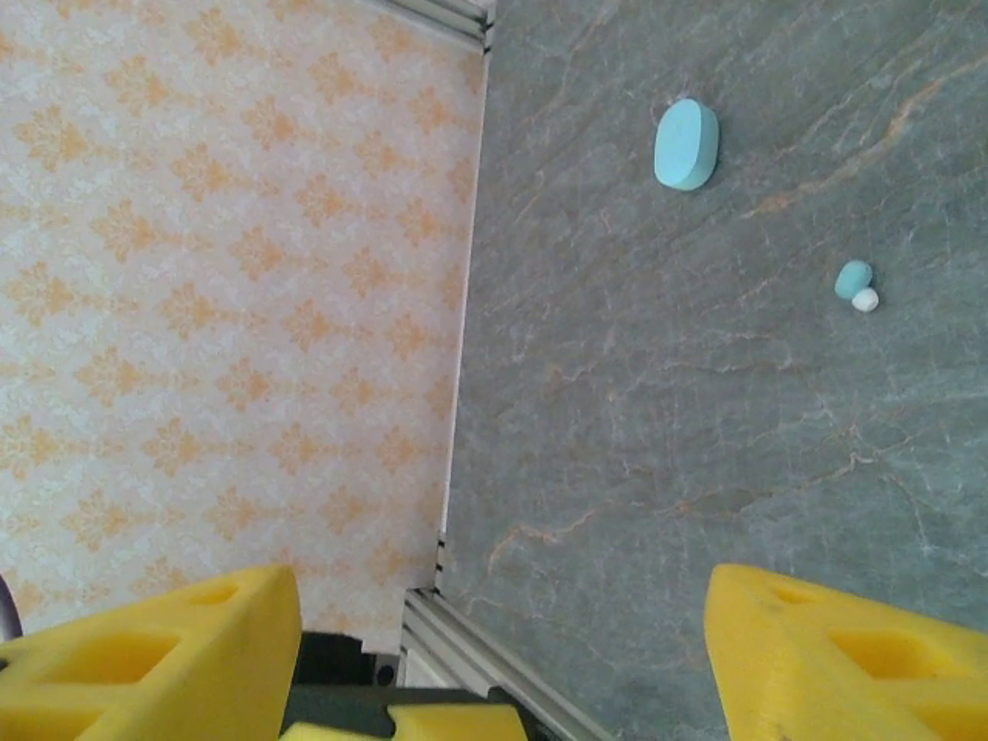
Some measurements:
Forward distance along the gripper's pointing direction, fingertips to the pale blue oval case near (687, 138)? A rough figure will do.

~37 centimetres

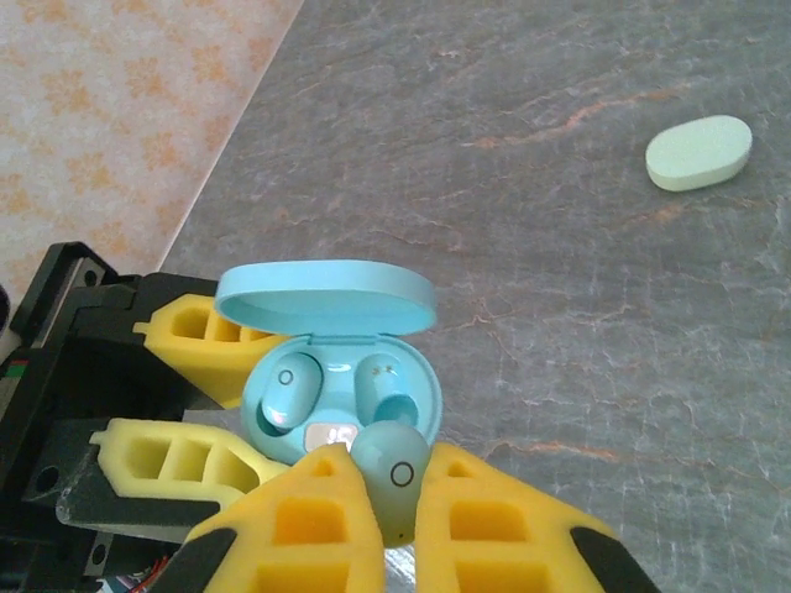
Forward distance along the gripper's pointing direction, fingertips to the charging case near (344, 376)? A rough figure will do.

~5 centimetres

